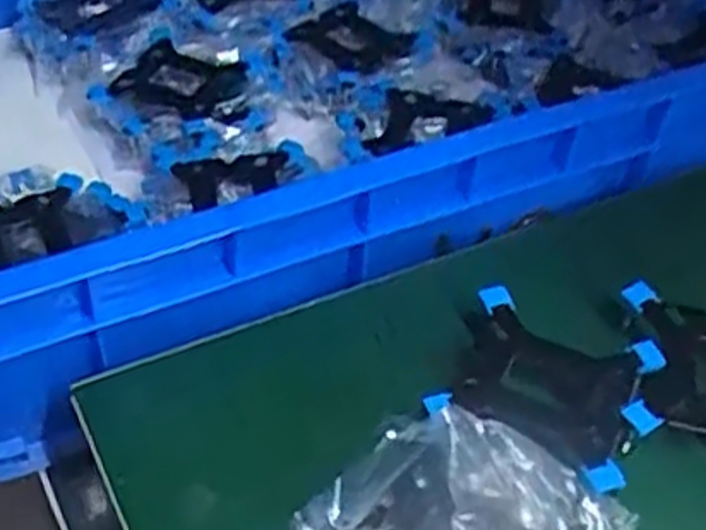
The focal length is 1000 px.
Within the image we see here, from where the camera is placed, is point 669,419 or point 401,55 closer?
point 669,419

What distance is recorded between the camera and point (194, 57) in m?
0.672

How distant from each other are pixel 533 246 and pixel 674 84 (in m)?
0.111

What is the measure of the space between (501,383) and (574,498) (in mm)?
67

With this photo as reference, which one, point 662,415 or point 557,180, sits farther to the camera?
point 557,180

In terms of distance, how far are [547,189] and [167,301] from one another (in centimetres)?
22.5

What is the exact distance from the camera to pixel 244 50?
2.207 ft

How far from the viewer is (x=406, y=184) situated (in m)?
0.508

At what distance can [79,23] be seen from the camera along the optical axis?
0.707 meters

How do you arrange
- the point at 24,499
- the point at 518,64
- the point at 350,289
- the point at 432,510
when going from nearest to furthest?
the point at 432,510
the point at 350,289
the point at 518,64
the point at 24,499

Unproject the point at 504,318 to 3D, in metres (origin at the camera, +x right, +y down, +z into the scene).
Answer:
(0.072, 0.026, 0.490)

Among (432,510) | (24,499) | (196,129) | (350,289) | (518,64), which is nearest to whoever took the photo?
(432,510)

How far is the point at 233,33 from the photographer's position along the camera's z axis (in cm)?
69.7

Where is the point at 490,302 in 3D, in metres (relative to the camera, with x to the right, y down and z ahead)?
(0.066, 0.018, 0.492)

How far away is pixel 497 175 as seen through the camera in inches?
21.27

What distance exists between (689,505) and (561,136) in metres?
0.198

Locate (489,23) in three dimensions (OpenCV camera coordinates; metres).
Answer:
(0.094, -0.169, 0.716)

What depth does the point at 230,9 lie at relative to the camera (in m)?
0.714

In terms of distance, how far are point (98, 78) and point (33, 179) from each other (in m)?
0.110

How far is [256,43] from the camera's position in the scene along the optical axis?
680 mm

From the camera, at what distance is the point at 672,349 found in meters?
0.483

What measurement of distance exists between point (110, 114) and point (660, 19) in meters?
0.401

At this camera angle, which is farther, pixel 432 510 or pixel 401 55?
pixel 401 55
